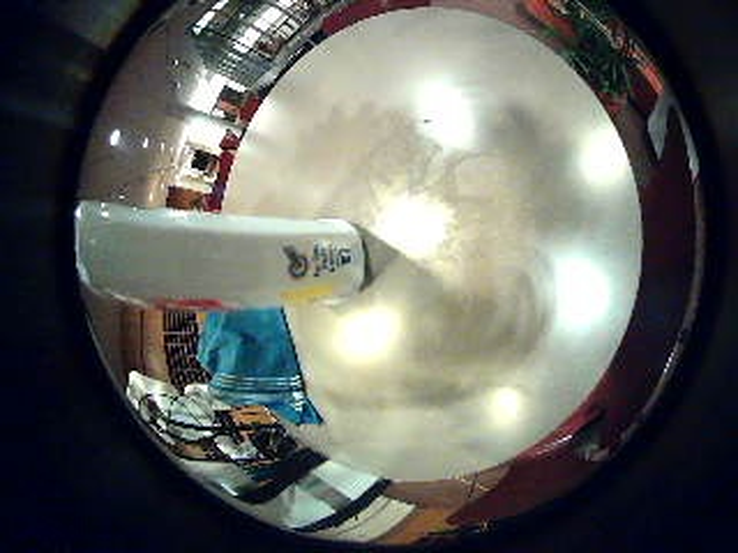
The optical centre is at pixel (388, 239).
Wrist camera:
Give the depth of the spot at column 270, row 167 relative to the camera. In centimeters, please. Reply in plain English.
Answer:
Around 25.2 centimetres.
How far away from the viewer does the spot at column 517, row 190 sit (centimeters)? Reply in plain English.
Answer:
That's 8.6 centimetres.
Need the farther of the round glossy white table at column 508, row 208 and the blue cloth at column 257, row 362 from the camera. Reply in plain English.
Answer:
The blue cloth is the more distant one.
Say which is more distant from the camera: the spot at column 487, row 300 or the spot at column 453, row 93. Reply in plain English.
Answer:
The spot at column 453, row 93 lies farther out.
